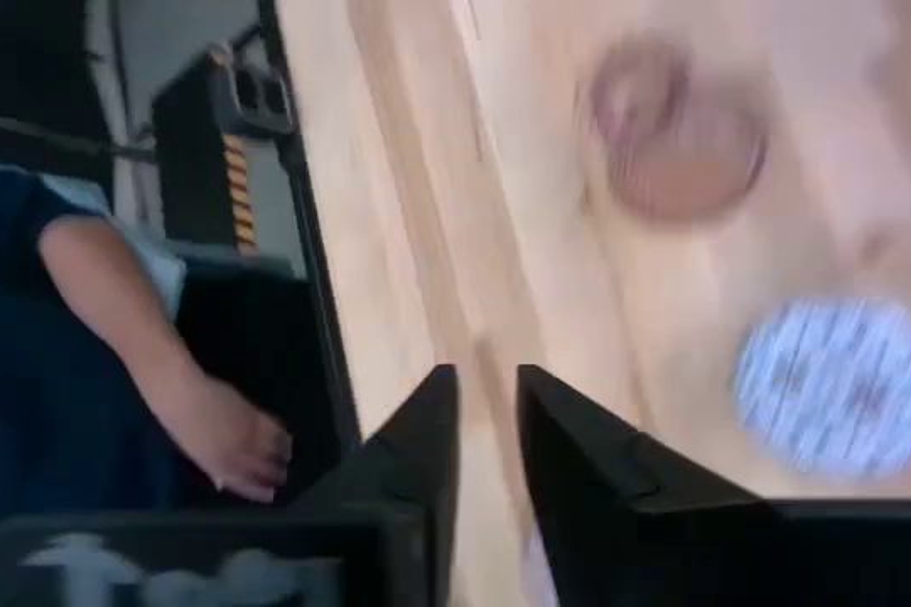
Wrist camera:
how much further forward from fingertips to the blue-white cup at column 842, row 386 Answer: Around 7 centimetres.
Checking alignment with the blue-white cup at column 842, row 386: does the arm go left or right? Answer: Right.
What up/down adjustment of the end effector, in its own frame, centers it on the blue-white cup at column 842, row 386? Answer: Down 4 centimetres.
